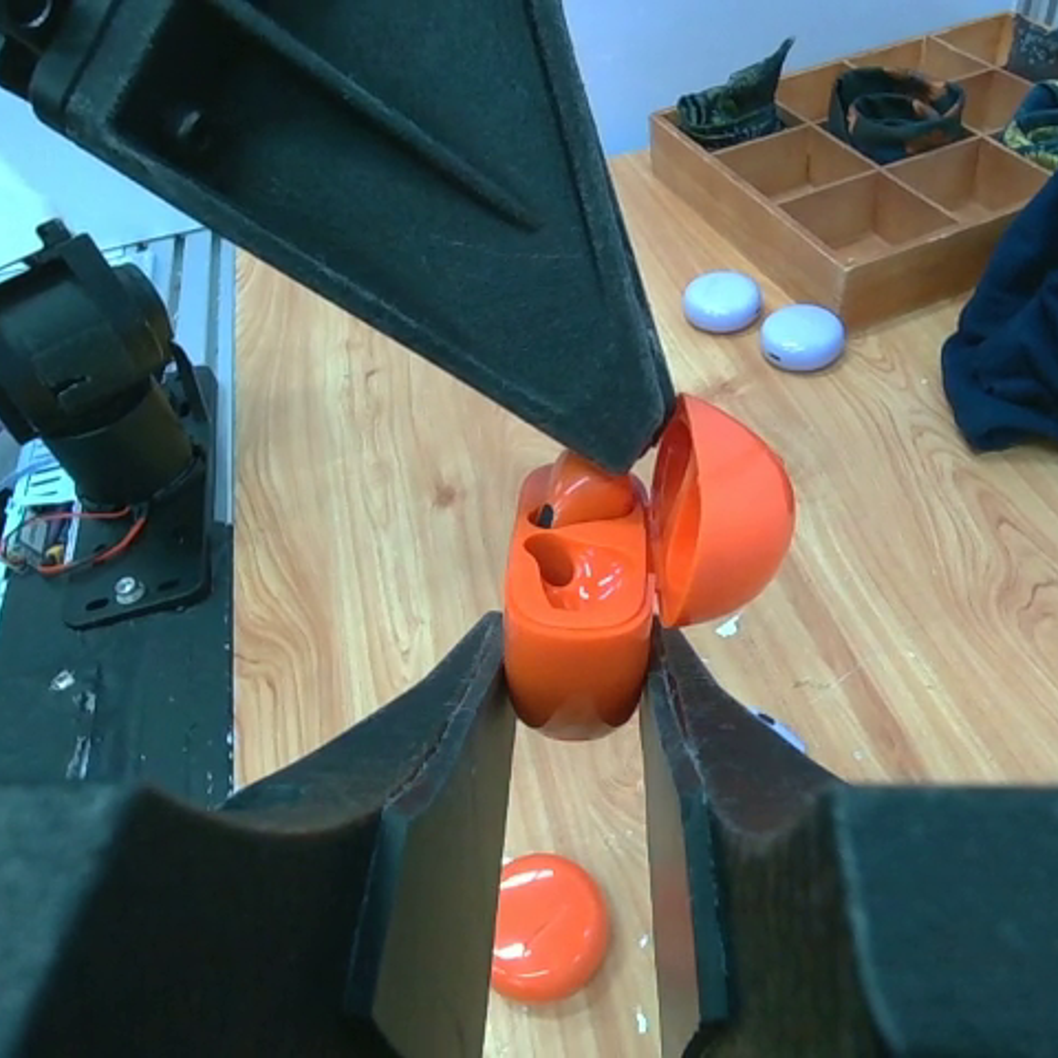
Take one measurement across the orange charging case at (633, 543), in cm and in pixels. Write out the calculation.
Physical size ≈ 4.6 cm
Opposite edges: (505, 668), (750, 430)
Apparent size = sqrt((750 - 505)^2 + (668 - 430)^2) = 342 px
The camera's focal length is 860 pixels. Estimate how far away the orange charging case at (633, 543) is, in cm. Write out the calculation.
Distance from the camera = focal length * physical size / apparent size = 860 * 4.6 / 342 = 11.6 cm
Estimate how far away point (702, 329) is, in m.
0.55
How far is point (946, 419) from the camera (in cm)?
47.2
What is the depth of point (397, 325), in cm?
11.4
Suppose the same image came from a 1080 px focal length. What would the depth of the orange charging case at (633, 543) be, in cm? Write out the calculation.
Distance from the camera = focal length * physical size / apparent size = 1080 * 4.6 / 342 = 14.5 cm
